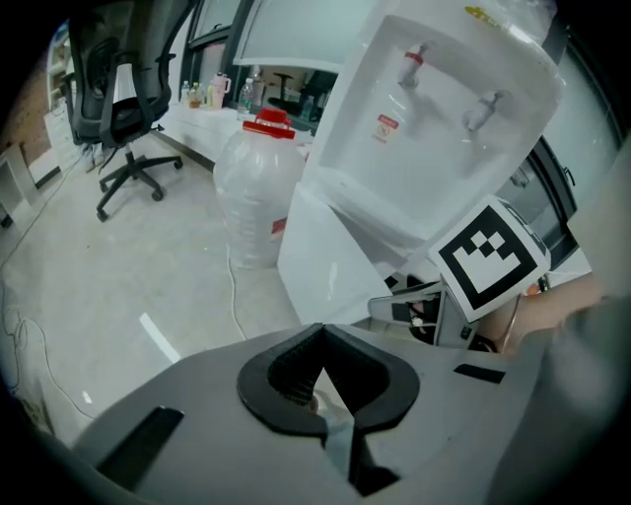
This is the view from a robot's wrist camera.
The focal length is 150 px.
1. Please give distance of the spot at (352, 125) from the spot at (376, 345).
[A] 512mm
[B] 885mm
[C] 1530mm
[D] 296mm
[D] 296mm
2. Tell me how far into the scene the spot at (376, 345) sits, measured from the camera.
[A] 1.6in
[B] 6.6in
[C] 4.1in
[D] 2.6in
[D] 2.6in
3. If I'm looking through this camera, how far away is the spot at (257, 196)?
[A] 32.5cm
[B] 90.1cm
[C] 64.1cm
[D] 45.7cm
[A] 32.5cm
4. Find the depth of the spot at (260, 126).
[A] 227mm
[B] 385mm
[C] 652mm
[A] 227mm
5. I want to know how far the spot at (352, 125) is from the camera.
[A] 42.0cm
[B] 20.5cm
[B] 20.5cm
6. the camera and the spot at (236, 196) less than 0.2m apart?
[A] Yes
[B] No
[B] No
